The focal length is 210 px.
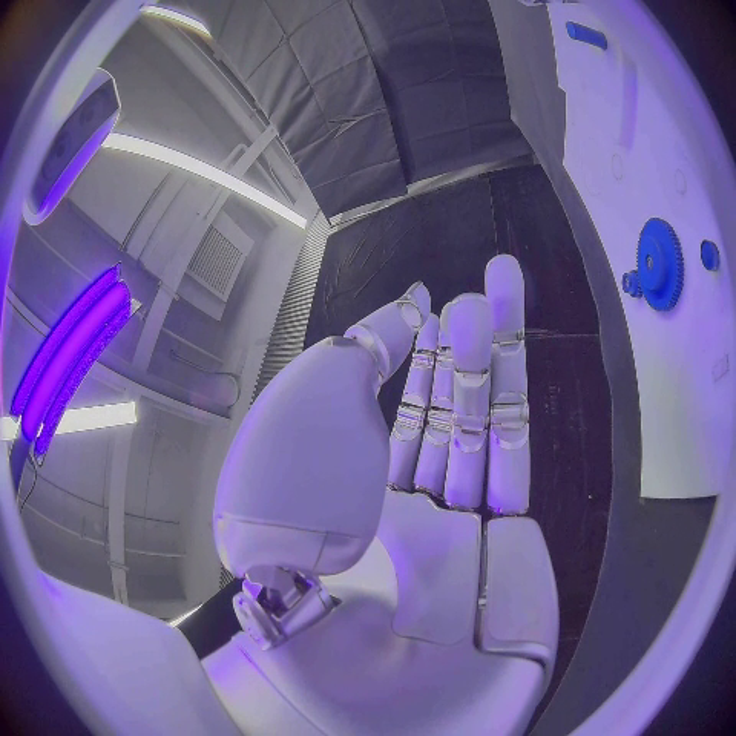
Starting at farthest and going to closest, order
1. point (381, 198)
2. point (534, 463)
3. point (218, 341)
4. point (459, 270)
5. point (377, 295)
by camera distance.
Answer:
point (218, 341)
point (381, 198)
point (377, 295)
point (459, 270)
point (534, 463)

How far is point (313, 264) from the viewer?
143.4 cm

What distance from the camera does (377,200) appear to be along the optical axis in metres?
1.236

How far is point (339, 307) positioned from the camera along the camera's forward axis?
111.3cm

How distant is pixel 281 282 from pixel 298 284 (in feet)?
0.937

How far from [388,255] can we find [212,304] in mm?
1626

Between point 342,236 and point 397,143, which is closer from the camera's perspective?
point 397,143

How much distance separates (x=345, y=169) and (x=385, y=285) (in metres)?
0.735

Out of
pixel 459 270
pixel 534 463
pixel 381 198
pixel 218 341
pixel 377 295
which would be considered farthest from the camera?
pixel 218 341

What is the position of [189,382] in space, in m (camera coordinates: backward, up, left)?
(-1.346, -0.085, 1.517)

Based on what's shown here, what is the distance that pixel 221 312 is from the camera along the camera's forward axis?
1.624 metres

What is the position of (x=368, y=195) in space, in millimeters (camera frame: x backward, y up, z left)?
(-1220, 940, 18)

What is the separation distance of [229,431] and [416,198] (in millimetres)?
1852

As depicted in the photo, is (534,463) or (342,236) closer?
(534,463)

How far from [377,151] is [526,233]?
884 mm

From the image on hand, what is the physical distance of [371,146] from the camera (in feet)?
3.103

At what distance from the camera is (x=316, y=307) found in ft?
4.029

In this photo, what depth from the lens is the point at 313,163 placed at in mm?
1069

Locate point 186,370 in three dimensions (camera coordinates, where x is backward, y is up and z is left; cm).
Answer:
(-133.4, -0.3, 154.3)

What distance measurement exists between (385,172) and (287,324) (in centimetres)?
101.9

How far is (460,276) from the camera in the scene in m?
0.801

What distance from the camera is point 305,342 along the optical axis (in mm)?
1170

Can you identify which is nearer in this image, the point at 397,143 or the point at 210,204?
the point at 397,143
